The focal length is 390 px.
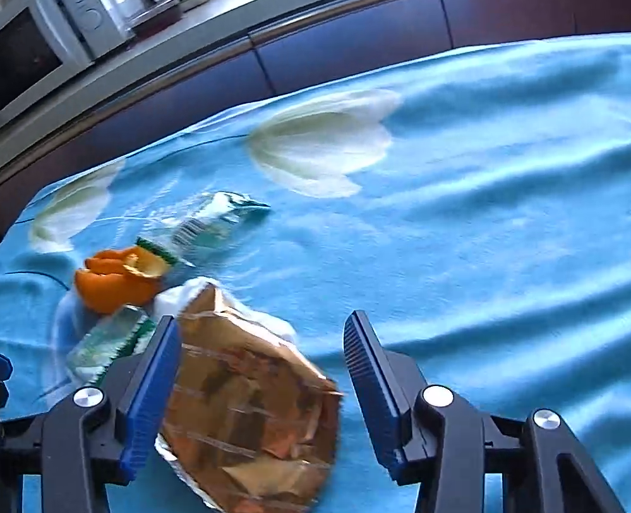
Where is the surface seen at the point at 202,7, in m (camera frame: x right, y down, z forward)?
(-0.235, -0.552, 0.705)

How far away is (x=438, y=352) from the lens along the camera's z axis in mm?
158

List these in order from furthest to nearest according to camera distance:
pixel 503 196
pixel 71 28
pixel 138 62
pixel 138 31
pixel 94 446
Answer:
1. pixel 138 31
2. pixel 71 28
3. pixel 138 62
4. pixel 503 196
5. pixel 94 446

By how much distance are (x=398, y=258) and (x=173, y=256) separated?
0.13 m

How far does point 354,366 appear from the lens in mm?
109

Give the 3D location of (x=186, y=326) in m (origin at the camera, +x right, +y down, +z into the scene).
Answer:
(-0.057, 0.032, 0.165)

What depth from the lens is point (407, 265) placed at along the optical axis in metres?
0.20

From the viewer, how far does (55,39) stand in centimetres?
56.2

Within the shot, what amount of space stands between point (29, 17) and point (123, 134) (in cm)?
37.9

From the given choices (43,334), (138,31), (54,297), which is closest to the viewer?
(43,334)

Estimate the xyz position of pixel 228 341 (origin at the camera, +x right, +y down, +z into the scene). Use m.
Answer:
(-0.035, 0.035, 0.155)

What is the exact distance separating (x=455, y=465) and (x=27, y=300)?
366 millimetres

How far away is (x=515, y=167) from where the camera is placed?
0.689 ft

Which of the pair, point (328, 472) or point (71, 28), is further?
point (71, 28)

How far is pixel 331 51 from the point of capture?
56.9 centimetres

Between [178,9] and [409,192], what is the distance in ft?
2.46

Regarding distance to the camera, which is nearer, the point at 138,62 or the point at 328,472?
the point at 328,472

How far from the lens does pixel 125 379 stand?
8.4 centimetres

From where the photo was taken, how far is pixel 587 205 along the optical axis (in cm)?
17.5

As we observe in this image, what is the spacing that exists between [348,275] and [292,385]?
7.6cm

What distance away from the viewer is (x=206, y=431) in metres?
0.14

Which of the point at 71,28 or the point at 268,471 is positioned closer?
the point at 268,471

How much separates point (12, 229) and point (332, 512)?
520 mm
